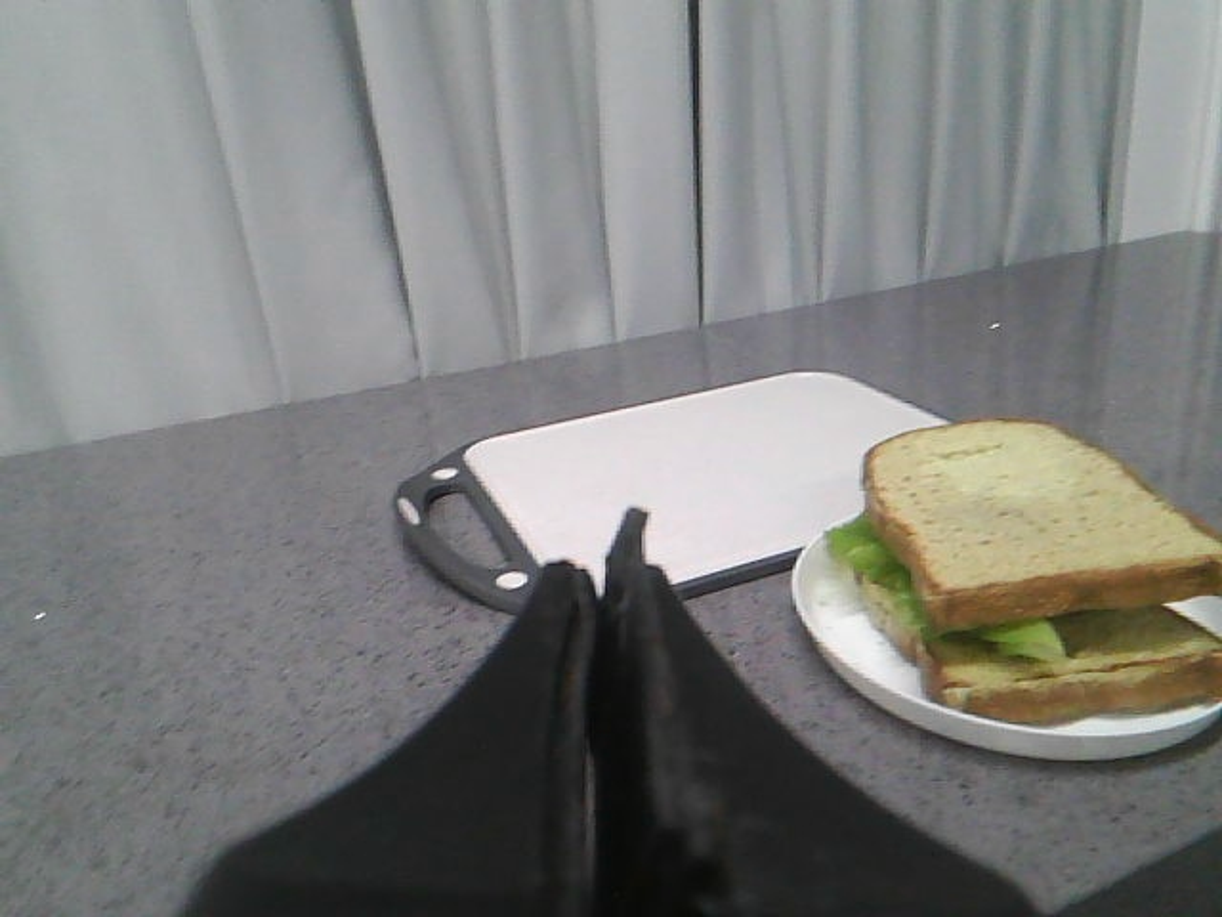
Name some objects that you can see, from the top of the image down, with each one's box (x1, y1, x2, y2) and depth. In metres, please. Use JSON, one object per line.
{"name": "white cutting board", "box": [462, 373, 943, 586], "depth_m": 0.570}
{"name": "sandwich", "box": [825, 418, 1222, 724], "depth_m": 0.346}
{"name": "white plate", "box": [790, 539, 1222, 760], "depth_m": 0.445}

